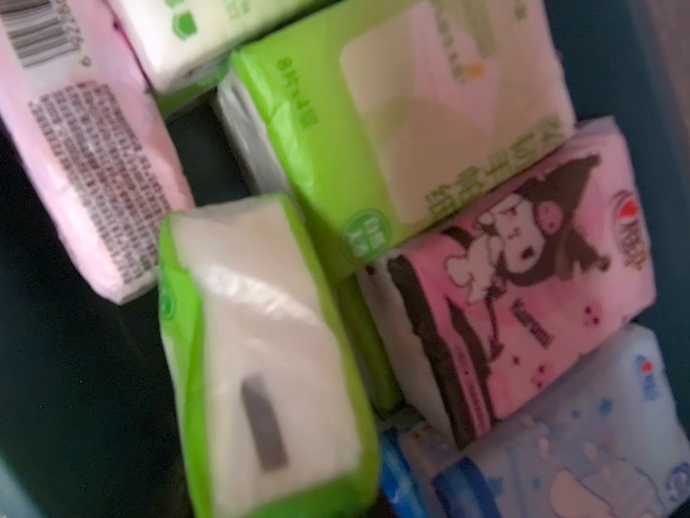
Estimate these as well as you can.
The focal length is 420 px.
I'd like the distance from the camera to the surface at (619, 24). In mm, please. It's about 112 mm away.
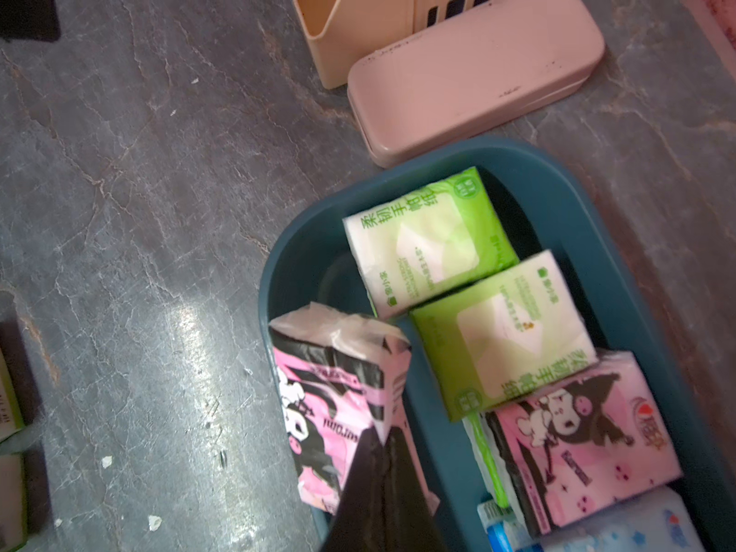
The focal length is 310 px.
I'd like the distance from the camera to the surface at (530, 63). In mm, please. It's about 191 mm away.
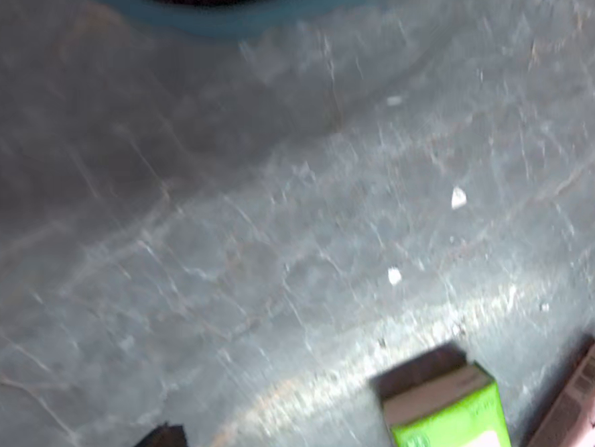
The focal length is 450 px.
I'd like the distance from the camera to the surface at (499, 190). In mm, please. It's about 216 mm away.
